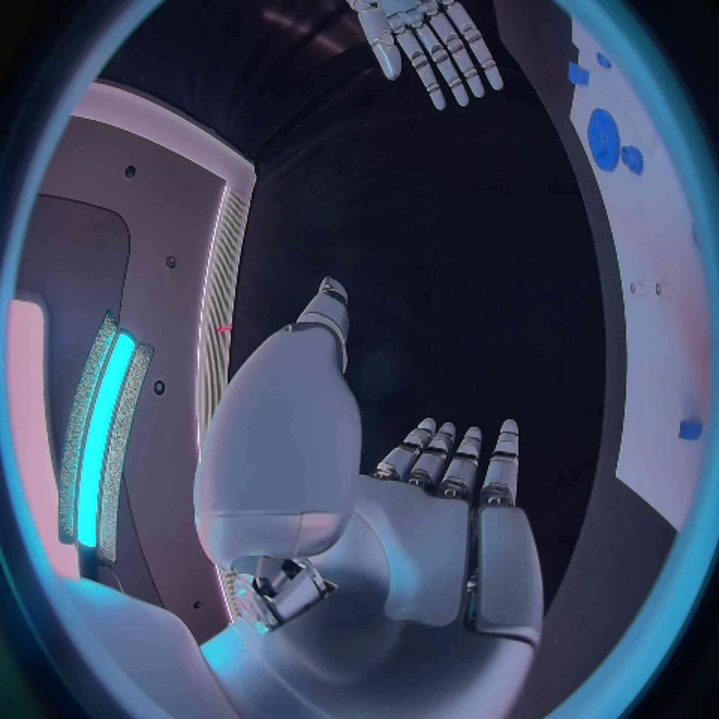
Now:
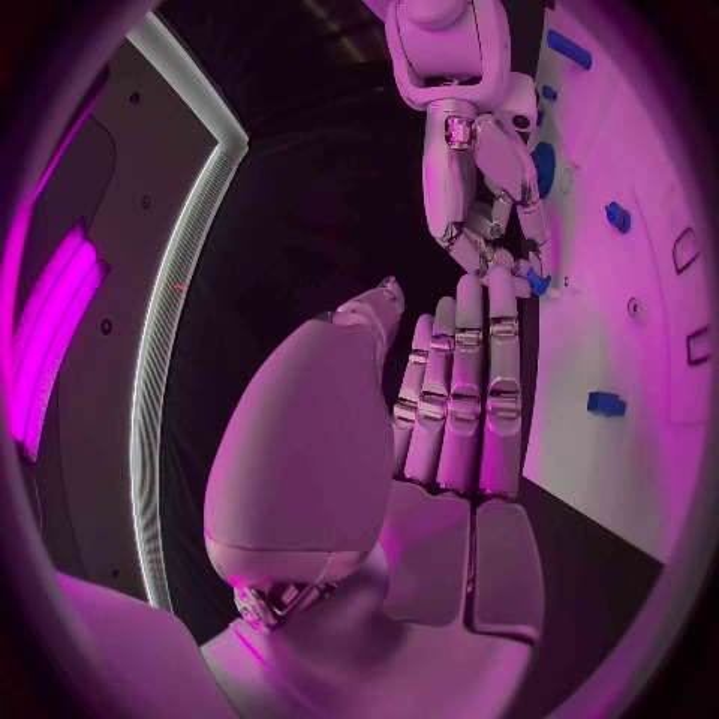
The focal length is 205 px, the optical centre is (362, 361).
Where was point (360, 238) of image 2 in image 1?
[397, 233]
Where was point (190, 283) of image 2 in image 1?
[233, 322]
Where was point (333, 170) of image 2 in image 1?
[349, 168]
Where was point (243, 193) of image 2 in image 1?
[263, 221]
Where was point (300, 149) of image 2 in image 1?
[309, 158]
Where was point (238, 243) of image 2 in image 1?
[271, 271]
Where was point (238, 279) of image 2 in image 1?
[280, 307]
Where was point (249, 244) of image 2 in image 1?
[282, 270]
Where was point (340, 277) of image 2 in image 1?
[386, 279]
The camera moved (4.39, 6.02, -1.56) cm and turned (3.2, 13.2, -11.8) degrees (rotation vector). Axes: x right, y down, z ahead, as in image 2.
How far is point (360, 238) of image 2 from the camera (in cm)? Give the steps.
Same point in image 1: (397, 233)
Lens distortion: too large to triangulate
Depth by eye ≈ 73.7 cm
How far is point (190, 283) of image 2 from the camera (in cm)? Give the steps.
Same point in image 1: (233, 322)
Lens distortion: too large to triangulate
Depth by eye ≈ 110.0 cm
